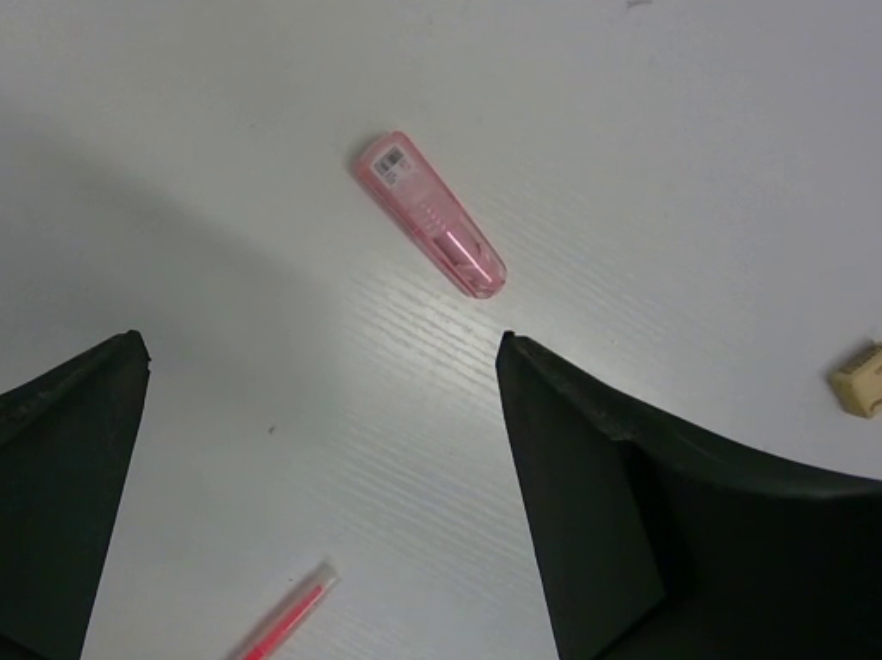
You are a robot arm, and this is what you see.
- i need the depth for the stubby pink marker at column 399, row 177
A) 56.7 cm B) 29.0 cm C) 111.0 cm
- B
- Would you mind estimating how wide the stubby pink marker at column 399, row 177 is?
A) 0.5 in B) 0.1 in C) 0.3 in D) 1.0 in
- D
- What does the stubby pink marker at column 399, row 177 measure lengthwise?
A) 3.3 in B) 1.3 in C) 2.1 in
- A
